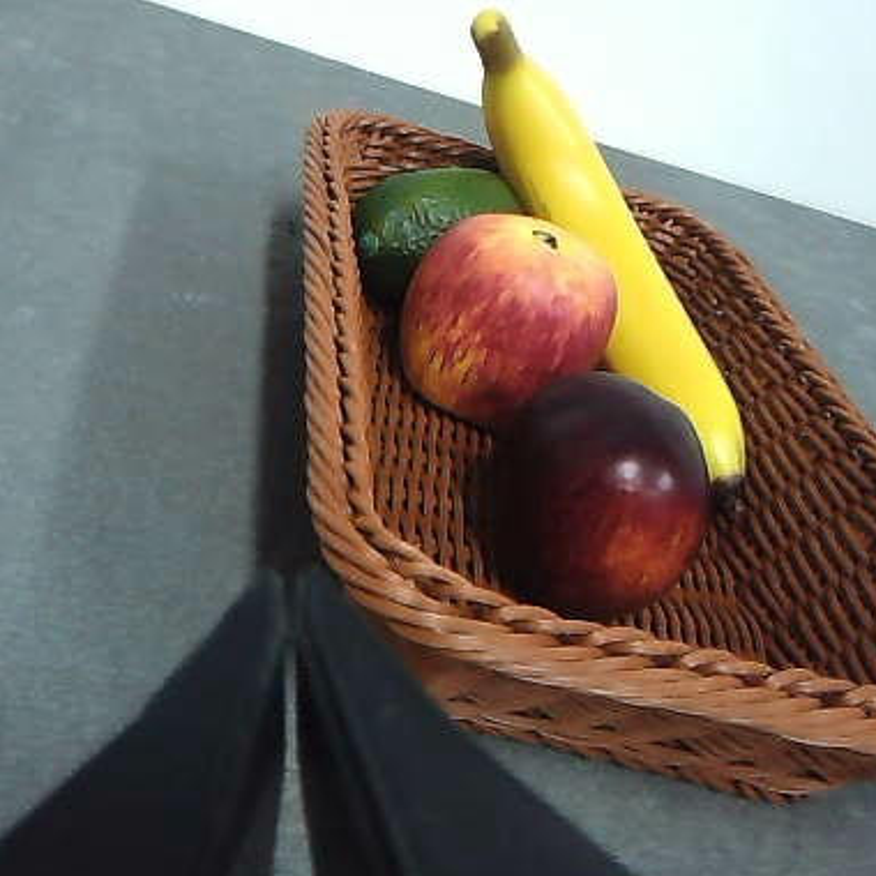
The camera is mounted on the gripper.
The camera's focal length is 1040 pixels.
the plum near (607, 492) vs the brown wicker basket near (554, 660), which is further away the plum
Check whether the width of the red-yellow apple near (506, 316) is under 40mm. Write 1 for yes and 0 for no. 0
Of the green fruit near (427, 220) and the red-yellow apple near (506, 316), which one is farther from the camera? the green fruit
